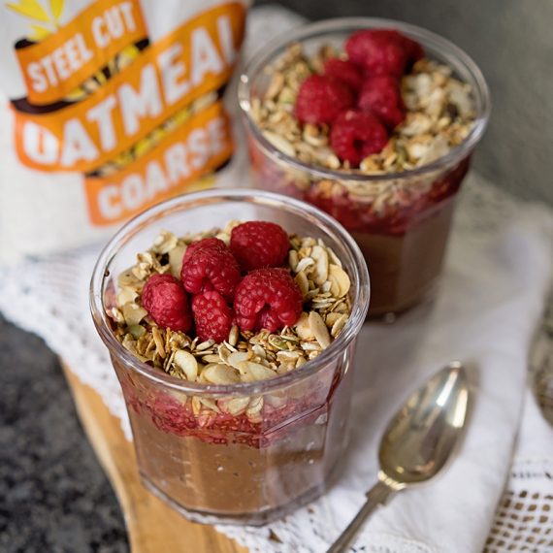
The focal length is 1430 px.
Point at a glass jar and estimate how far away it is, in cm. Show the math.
Location: (253, 417)
Endpoints: (215, 190), (247, 522)
Size in pixels = √((247 - 215)² + (522 - 190)²) = 334 px
Real size ≈ 10.0 cm
Distance = focal length × real size / size in pixels = 1430 × 10.0 / 334 = 42.8 cm
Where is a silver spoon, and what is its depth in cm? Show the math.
Location: (416, 442)
Endpoints: (341, 551), (465, 371)
Size in pixels = √((465 - 341)² + (551 - 371)²) = 219 px
Real size ≈ 7.2 cm
Distance = focal length × real size / size in pixels = 1430 × 7.2 / 219 = 47.0 cm
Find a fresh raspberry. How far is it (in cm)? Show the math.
Location: (268, 300)
Endpoints: (234, 309), (299, 290)
Size in pixels = √((299 - 234)² + (309 - 290)²) = 68 px
Real size ≈ 2.0 cm
Distance = focal length × real size / size in pixels = 1430 × 2.0 / 68 = 42.1 cm
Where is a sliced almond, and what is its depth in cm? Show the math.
Location: (319, 329)
Endpoints: (311, 311), (327, 346)
Size in pixels = √((327 - 311)² + (346 - 311)²) = 38 px
Real size ≈ 1.1 cm
Distance = focal length × real size / size in pixels = 1430 × 1.1 / 38 = 41.4 cm
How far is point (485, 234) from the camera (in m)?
0.551
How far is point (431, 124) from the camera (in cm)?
48.2
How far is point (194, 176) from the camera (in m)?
0.537
